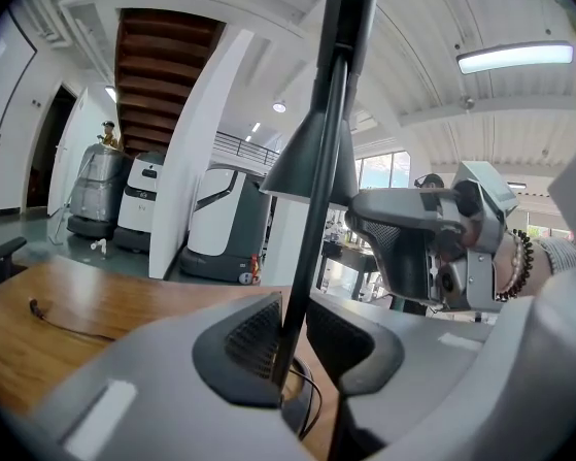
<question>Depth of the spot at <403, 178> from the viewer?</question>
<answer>The depth is 4.77 m.</answer>
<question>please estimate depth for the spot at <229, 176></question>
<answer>Maybe 1.24 m.</answer>
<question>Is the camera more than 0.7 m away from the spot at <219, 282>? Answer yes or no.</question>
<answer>Yes</answer>
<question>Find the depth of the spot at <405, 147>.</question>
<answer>That's 2.03 m.</answer>
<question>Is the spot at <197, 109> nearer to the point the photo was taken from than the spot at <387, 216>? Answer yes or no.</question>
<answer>No</answer>
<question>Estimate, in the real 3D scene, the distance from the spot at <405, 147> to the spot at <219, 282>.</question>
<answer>Best guess: 3.28 m.</answer>
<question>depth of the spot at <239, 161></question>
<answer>5.89 m or so.</answer>
